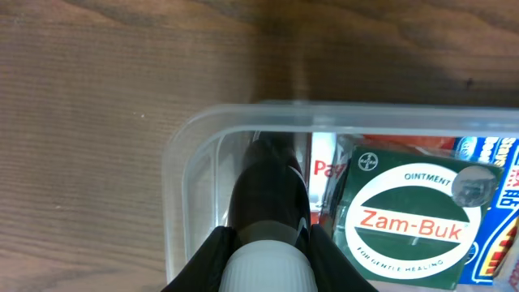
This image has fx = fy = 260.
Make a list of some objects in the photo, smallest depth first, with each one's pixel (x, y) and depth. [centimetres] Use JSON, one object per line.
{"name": "green Zam-Buk ointment box", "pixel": [402, 217], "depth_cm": 13.1}
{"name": "clear plastic container", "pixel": [201, 162], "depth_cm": 17.5}

